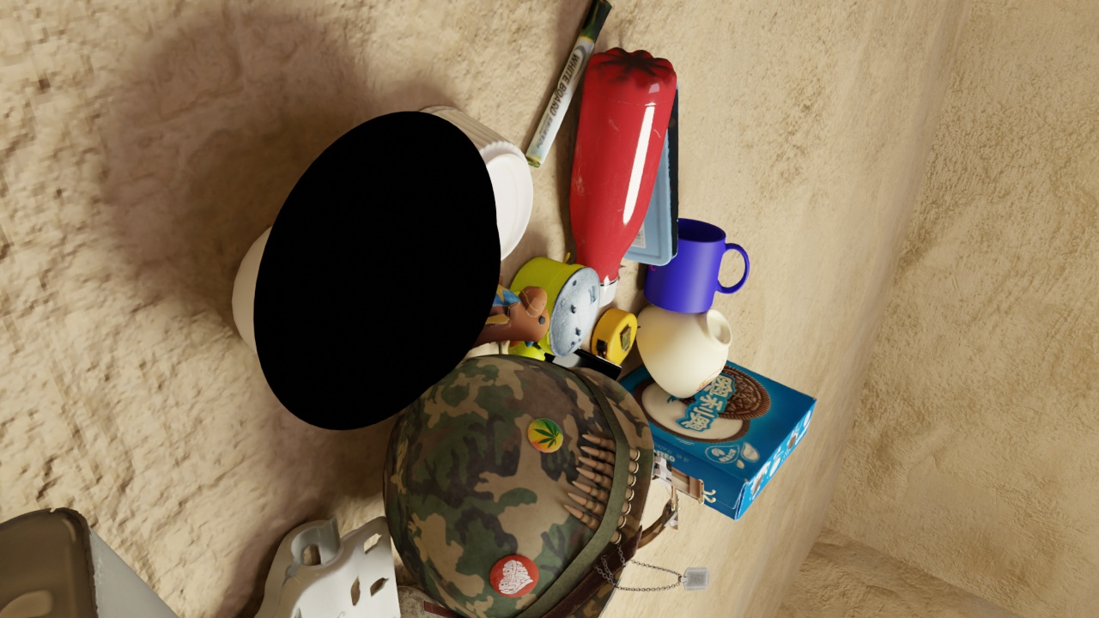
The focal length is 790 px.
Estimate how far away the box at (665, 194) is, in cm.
75.2
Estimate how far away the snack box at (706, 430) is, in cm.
93.9
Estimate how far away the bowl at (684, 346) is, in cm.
90.8
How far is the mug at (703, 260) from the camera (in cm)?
88.1
